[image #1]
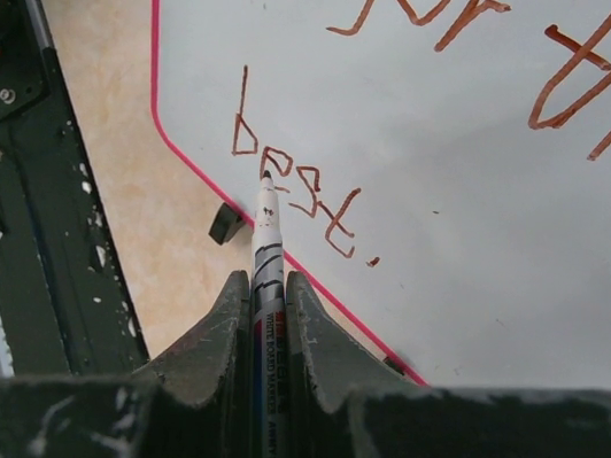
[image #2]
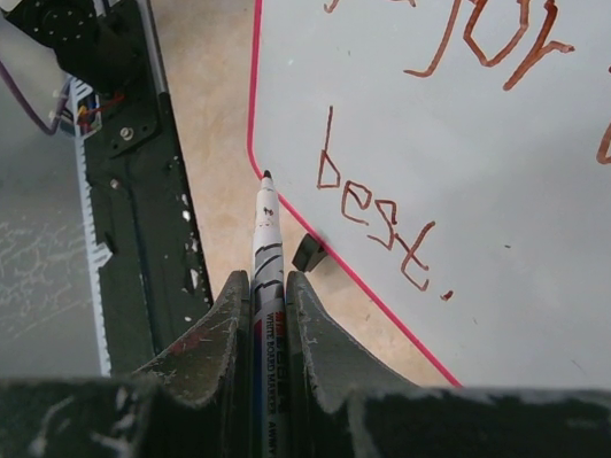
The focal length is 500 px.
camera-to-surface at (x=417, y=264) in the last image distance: 291 millimeters
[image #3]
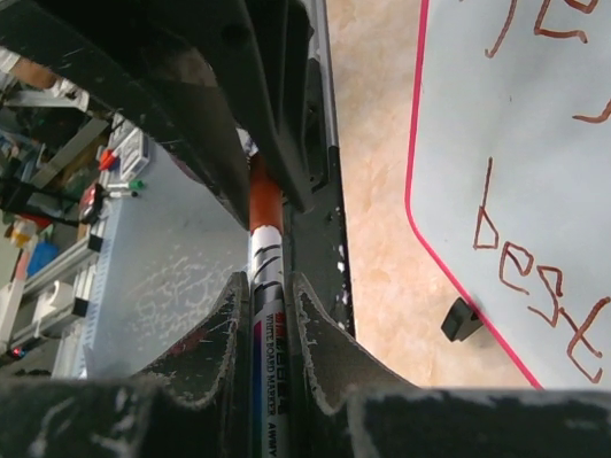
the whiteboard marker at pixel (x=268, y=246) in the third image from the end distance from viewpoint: 154 millimeters
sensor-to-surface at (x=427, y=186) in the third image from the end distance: 225 millimeters
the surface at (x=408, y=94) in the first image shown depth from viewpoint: 206 millimeters
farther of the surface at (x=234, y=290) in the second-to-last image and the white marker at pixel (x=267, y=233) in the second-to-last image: the white marker at pixel (x=267, y=233) in the second-to-last image
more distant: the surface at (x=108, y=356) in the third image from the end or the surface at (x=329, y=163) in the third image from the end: the surface at (x=108, y=356) in the third image from the end
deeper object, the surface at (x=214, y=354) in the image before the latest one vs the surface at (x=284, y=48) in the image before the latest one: the surface at (x=284, y=48) in the image before the latest one
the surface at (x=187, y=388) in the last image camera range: 68 millimeters
